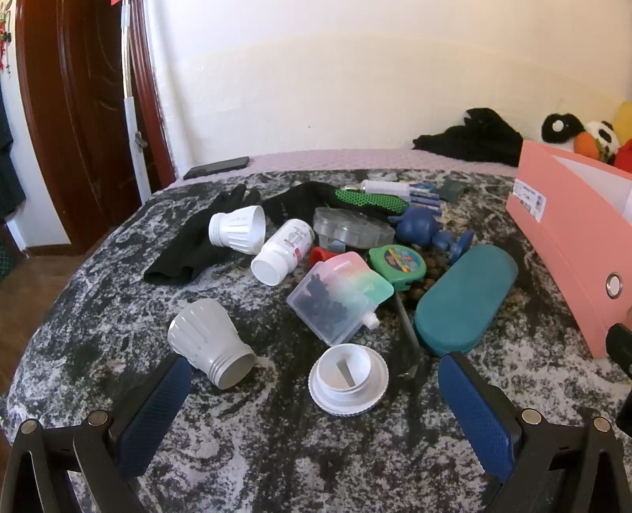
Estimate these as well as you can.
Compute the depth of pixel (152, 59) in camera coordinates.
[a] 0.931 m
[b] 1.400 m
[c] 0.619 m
c
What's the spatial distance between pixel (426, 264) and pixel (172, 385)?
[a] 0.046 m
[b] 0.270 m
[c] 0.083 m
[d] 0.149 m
b
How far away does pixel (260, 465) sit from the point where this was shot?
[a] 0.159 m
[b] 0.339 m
a
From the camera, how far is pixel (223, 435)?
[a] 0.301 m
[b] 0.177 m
b
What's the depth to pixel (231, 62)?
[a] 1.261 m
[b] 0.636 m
b
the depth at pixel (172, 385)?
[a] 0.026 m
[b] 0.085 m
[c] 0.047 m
b
